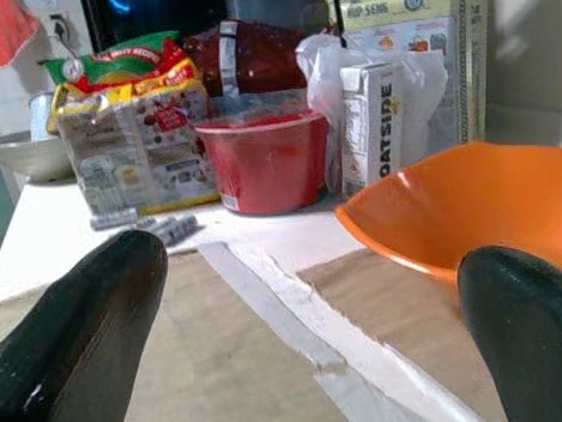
The camera is separated from the red cup at (265, 160) by 41.6 cm.
The spot at (157, 240) sits 10.0 cm from the camera.
In camera coordinates, the spot at (188, 134) has a depth of 46.9 cm.
From the camera's viewpoint, the closer of the spot at (240, 302) and the spot at (380, 18) is the spot at (240, 302).
